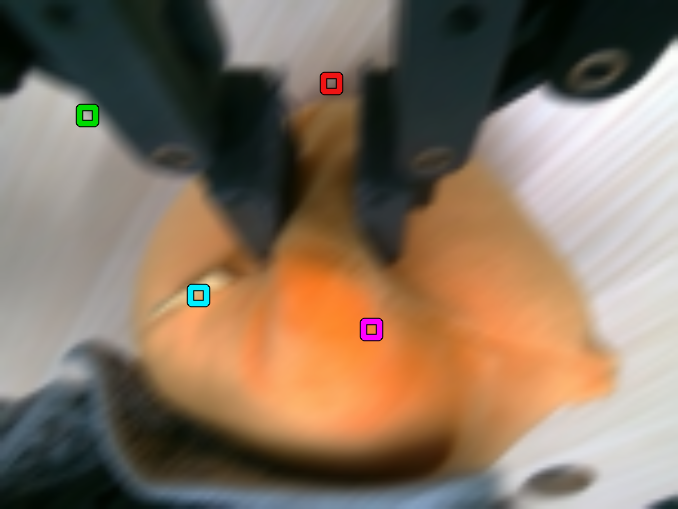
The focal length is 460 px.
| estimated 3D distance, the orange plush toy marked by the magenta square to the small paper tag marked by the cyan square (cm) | 4.4 |
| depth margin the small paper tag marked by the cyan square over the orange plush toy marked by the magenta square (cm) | 2.0 |
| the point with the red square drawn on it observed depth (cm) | 15.3 |
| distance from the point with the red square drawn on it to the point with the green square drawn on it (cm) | 8.8 |
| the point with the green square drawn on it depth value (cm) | 16.8 |
